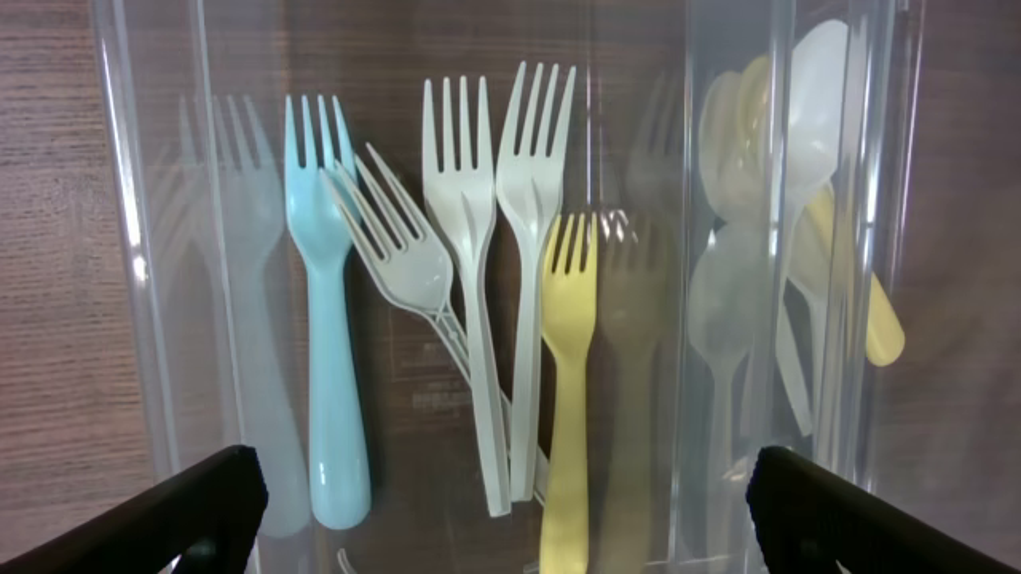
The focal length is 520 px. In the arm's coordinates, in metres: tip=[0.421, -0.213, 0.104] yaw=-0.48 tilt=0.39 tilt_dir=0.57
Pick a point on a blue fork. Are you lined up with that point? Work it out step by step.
Blue fork: pixel (339, 459)
Spot straight below the gripper: (452, 341)
Error right in the image ≈ -0.044 m
Error up in the image ≈ -0.042 m
Image right, in the arm's axes = (cos(yaw), sin(yaw)) = (cos(-0.48), sin(-0.48)) = (0.887, -0.462)
Image up, in the arm's axes = (-sin(yaw), cos(yaw)) = (0.462, 0.887)
Move = error right × image right + error up × image up = -0.044 × (0.887, -0.462) + (-0.042) × (0.462, 0.887) = (-0.058, -0.017) m
New position = tip + move = (0.421, -0.213) + (-0.058, -0.017) = (0.363, -0.230) m
Distance to move = √((-0.058)² + (-0.017)²) = 0.060 m
Lined up (within 0.02 m)? 0.060 ≥ 0.02, so no
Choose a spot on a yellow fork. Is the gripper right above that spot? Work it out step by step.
Yellow fork: pixel (568, 268)
Spot straight below the gripper: (452, 341)
Error right in the image ≈ 0.047 m
Error up in the image ≈ 0.029 m
Image right, in the arm's axes = (cos(yaw), sin(yaw)) = (cos(-0.48), sin(-0.48)) = (0.887, -0.462)
Image up, in the arm's axes = (-sin(yaw), cos(yaw)) = (0.462, 0.887)
Move = error right × image right + error up × image up = 0.047 × (0.887, -0.462) + 0.029 × (0.462, 0.887) = (0.055, 0.004) m
New position = tip + move = (0.421, -0.213) + (0.055, 0.004) = (0.476, -0.209) m
Distance to move = √(0.055² + 0.004²) = 0.055 m
Lined up (within 0.02 m)? 0.055 ≥ 0.02, so no
